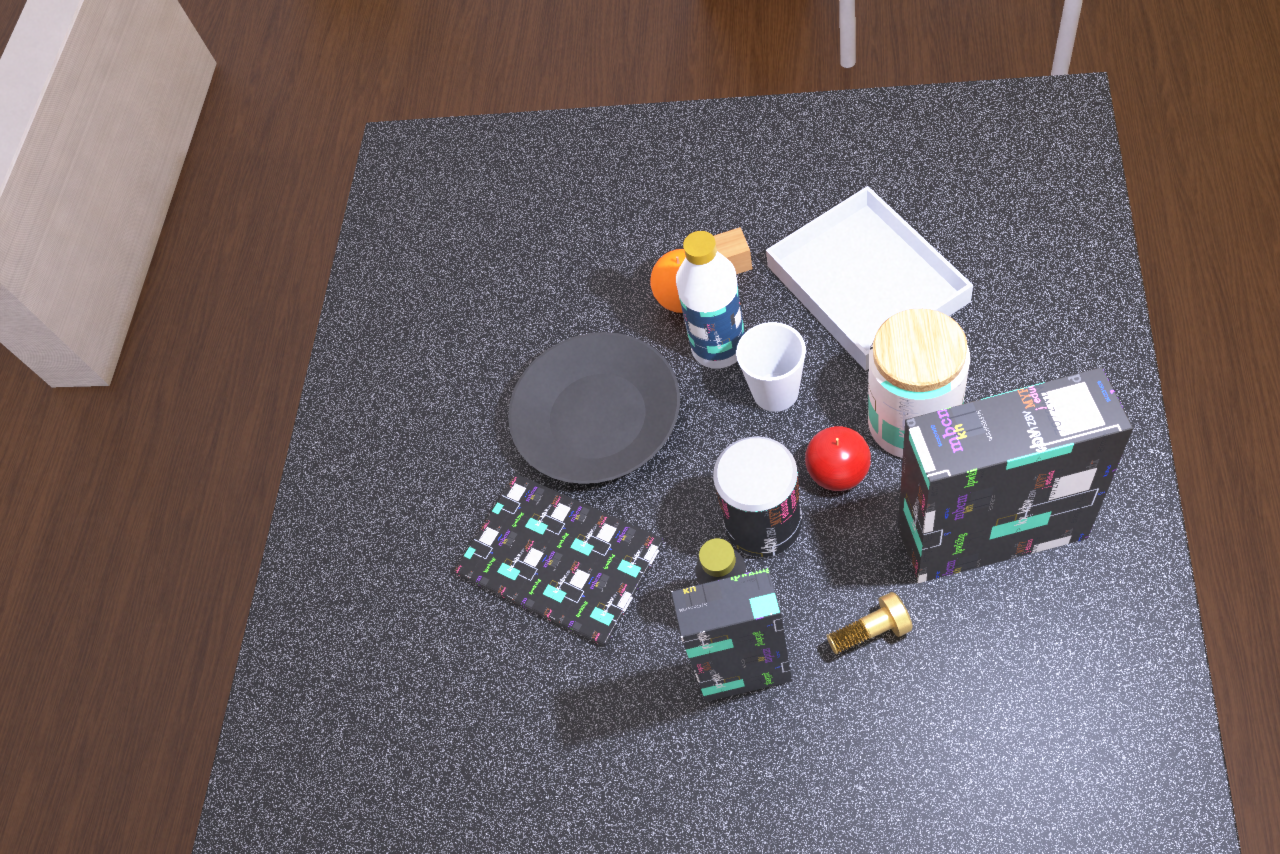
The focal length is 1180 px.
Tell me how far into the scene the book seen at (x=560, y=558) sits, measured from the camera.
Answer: approx. 3.7 feet
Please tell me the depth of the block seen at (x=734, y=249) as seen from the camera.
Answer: approx. 4.1 feet
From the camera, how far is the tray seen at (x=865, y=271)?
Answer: approx. 4.1 feet
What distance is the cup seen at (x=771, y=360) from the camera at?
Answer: approx. 3.9 feet
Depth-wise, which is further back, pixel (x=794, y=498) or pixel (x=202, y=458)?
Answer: pixel (x=202, y=458)
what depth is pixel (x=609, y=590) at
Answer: approx. 3.6 feet
